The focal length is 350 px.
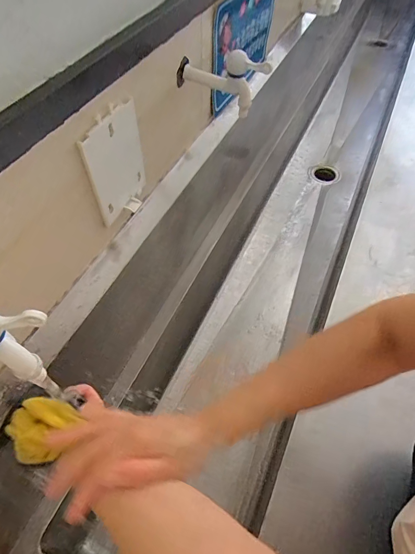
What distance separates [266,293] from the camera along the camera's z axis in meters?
1.051

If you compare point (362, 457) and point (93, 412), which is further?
point (362, 457)

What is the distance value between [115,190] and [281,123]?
81.3 cm

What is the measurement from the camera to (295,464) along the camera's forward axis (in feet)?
2.005

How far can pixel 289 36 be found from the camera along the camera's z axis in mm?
1004

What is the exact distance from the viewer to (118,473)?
30.4 centimetres

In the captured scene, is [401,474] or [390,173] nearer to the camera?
[401,474]

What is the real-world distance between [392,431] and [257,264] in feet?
1.910

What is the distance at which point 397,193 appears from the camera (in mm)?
977

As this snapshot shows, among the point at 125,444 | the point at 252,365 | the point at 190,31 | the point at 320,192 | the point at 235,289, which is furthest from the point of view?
the point at 320,192

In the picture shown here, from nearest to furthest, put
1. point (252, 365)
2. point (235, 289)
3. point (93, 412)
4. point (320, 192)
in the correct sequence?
point (93, 412)
point (252, 365)
point (235, 289)
point (320, 192)

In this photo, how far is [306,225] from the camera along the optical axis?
1209 mm

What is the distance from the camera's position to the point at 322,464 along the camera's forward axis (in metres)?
0.610

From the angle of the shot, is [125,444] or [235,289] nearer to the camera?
[125,444]

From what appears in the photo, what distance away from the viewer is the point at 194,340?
0.937 metres

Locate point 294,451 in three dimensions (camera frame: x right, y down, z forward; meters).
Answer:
(0.153, 0.307, 0.621)

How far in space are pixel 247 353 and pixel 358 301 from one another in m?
0.311

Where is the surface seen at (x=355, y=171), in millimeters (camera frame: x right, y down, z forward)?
(554, -393, 1320)

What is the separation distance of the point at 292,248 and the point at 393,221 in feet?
1.008

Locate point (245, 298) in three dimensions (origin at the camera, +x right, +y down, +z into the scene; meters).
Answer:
(0.110, 0.063, 1.028)

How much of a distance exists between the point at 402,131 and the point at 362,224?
20.82 inches

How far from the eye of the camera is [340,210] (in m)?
1.219

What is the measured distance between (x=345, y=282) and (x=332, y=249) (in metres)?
0.369
